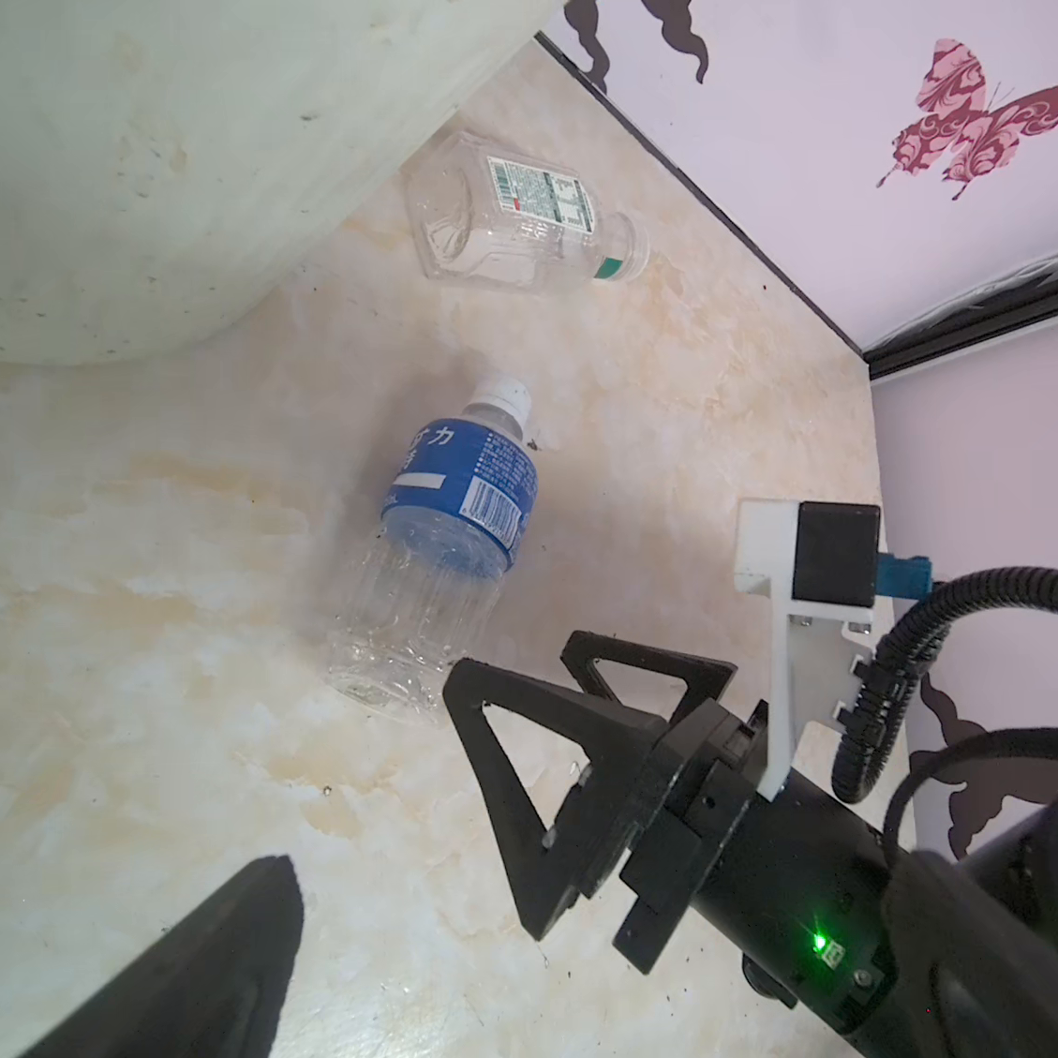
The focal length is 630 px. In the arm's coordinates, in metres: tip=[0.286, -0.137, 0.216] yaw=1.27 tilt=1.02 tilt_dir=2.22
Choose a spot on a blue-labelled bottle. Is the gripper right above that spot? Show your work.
Blue-labelled bottle: at (458, 505)
Going straight down, the gripper lands at: (204, 808)
Error right in the picture ~ 0.063 m
Error up in the picture ~ 0.112 m
Picture right, in the arm's axes = (cos(yaw), sin(yaw)) = (cos(1.27), sin(1.27)) = (0.296, 0.955)
Picture up, in the arm's axes = (-sin(yaw), cos(yaw)) = (-0.955, 0.296)
Move = error right * picture right + error up * picture up = 0.063 * (0.296, 0.955) + 0.112 * (-0.955, 0.296) = (-0.088, 0.093) m
New position = tip + move = (0.286, -0.137) + (-0.088, 0.093) = (0.198, -0.044) m
Distance to move = sqrt((-0.088)**2 + 0.093**2) = 0.128 m
Lined up (within 0.02 m)? 0.128 >= 0.02, so no
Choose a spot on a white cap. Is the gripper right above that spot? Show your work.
White cap: at (501, 392)
Going straight down, the gripper lands at: (204, 808)
Error right in the picture ~ 0.092 m
Error up in the picture ~ 0.179 m
Picture right, in the arm's axes = (cos(yaw), sin(yaw)) = (cos(1.27), sin(1.27)) = (0.296, 0.955)
Picture up, in the arm's axes = (-sin(yaw), cos(yaw)) = (-0.955, 0.296)
Move = error right * picture right + error up * picture up = 0.092 * (0.296, 0.955) + 0.179 * (-0.955, 0.296) = (-0.144, 0.141) m
New position = tip + move = (0.286, -0.137) + (-0.144, 0.141) = (0.142, 0.004) m
Distance to move = sqrt((-0.144)**2 + 0.141**2) = 0.202 m
Lined up (within 0.02 m)? 0.202 >= 0.02, so no
